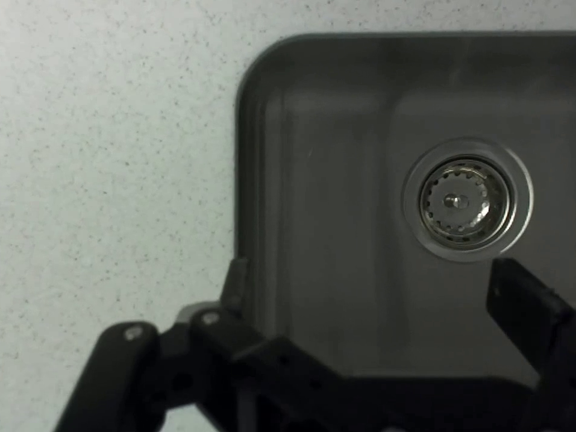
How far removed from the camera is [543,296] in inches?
5.03

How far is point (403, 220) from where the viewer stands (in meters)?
0.422

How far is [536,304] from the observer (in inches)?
5.10

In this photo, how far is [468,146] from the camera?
408 mm

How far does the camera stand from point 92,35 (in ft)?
0.849

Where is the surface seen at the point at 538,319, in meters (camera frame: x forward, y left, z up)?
(0.129, -0.073, -0.030)

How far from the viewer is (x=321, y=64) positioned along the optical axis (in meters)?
0.377

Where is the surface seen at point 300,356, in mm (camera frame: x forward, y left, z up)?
(93, -3, -30)

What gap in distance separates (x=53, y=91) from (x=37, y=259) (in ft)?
0.341

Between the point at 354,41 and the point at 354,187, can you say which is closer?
the point at 354,41

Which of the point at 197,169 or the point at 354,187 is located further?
the point at 354,187

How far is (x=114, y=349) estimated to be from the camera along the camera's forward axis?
101 mm

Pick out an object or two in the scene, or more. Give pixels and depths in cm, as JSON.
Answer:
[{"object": "sink", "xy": [329, 179], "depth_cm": 41.4}]

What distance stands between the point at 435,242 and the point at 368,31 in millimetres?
235

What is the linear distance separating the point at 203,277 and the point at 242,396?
180 mm

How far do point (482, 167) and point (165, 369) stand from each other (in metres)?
0.381

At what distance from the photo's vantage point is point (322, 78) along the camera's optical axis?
386mm

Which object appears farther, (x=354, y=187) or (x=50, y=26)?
(x=354, y=187)
